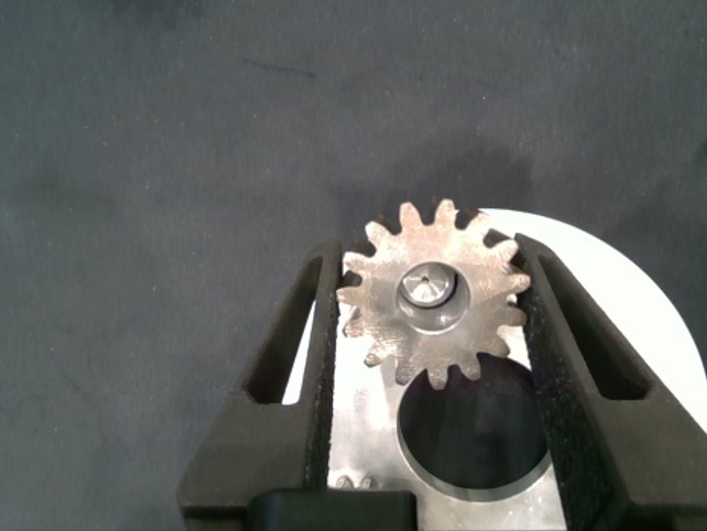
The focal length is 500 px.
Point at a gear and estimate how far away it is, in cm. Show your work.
Position in the image: (435, 289)
Endpoints: (423, 368), (445, 199)
Size in the image = √((445 - 423)² + (368 - 199)²) = 170 px
Real size ≈ 3.7 cm
Distance = focal length × real size / size in the image = 500 × 3.7 / 170 = 10.9 cm
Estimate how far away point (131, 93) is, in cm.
16.3
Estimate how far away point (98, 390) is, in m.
0.182
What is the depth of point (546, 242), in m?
0.138
